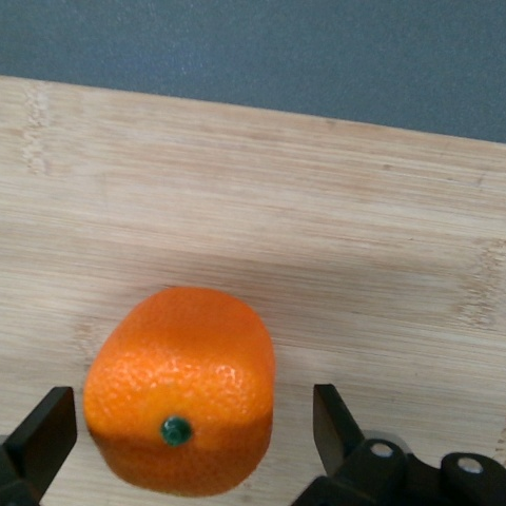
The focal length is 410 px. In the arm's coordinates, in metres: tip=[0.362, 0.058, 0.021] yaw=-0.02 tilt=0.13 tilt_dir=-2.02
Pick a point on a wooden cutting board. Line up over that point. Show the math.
Wooden cutting board: pixel (390, 252)
Where the gripper would land: (195, 411)
Gap right in the image ≈ 0.077 m
Gap up in the image ≈ 0.063 m
Image right, in the arm's axes = (cos(yaw), sin(yaw)) = (cos(-0.02), sin(-0.02)) = (1.000, -0.020)
Image up, in the arm's axes = (-sin(yaw), cos(yaw)) = (0.020, 1.000)
Move = gap right · image right + gap up · image up = 0.077 · (1.000, -0.020) + 0.063 · (0.020, 1.000) = (0.078, 0.061) m
New position = tip + move = (0.362, 0.058) + (0.078, 0.061) = (0.440, 0.119) m
Length of the move = √(0.078² + 0.061²) = 0.099 m
Lined up before moving (within 0.02 m)? 0.099 ≥ 0.02, so no
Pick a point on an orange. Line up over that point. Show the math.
Orange: pixel (179, 385)
Where the gripper would land: (195, 411)
Gap right in the image ≈ 0.001 m
Gap up in the image ≈ 0.035 m
Image right, in the arm's axes = (cos(yaw), sin(yaw)) = (cos(-0.02), sin(-0.02)) = (1.000, -0.020)
Image up, in the arm's axes = (-sin(yaw), cos(yaw)) = (0.020, 1.000)
Move = gap right · image right + gap up · image up = 0.001 · (1.000, -0.020) + 0.035 · (0.020, 1.000) = (0.002, 0.035) m
New position = tip + move = (0.362, 0.058) + (0.002, 0.035) = (0.364, 0.093) m
Length of the move = √(0.002² + 0.035²) = 0.035 m
Lined up before moving (within 0.02 m)? 0.035 ≥ 0.02, so no
